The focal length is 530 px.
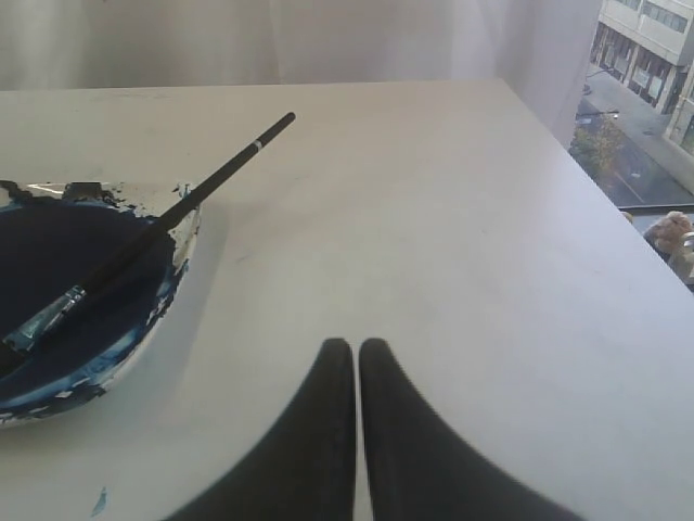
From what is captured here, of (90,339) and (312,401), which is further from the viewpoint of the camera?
(90,339)

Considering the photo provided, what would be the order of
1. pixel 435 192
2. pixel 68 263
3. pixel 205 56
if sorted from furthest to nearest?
pixel 205 56 > pixel 435 192 > pixel 68 263

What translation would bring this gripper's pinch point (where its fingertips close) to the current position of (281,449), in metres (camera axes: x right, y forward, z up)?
(-0.011, -0.044, 0.004)

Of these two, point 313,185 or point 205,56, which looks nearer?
point 313,185

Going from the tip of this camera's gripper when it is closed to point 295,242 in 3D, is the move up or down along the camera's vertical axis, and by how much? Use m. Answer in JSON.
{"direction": "up", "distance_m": 0.030}

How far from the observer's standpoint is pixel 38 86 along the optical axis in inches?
29.78

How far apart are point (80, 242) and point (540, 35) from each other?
25.82 inches

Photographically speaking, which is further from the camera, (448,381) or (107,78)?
(107,78)

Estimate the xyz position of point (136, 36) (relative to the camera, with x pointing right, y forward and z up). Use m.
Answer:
(-0.279, 0.716, 0.267)

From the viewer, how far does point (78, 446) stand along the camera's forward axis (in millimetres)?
275

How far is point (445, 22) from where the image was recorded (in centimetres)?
74.0

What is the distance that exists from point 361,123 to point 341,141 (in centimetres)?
5.2

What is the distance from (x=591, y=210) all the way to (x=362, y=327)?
0.238 meters

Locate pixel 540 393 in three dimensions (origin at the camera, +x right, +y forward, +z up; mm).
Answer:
(108, 299, -87)

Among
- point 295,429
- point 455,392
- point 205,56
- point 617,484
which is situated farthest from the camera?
point 205,56

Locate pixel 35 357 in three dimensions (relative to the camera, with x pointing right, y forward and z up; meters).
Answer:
(-0.178, 0.309, -0.069)

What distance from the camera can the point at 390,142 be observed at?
0.557 metres

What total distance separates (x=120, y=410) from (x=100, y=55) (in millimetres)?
590

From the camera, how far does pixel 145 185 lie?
442mm

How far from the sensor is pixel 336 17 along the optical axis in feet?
2.397

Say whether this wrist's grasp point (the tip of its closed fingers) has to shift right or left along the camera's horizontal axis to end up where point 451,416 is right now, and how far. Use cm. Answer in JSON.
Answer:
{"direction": "right", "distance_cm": 5.5}

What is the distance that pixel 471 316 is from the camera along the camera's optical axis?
34.9 cm

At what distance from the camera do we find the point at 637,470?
0.262 meters

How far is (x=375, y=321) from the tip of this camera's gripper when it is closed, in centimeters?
22.7

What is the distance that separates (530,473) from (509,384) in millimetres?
53

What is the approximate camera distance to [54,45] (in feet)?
2.365

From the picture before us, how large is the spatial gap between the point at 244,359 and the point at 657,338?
0.254 meters
